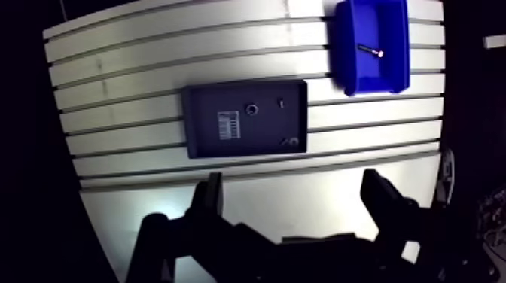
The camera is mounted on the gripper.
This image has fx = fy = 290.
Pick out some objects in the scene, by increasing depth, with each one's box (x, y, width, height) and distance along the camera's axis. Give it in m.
- blue plastic bin: [331, 0, 79, 96]; 0.443 m
- small metal screw: [358, 44, 26, 14]; 0.452 m
- small metal screw: [245, 104, 14, 12]; 0.497 m
- blue plastic bin: [181, 80, 127, 79]; 0.505 m

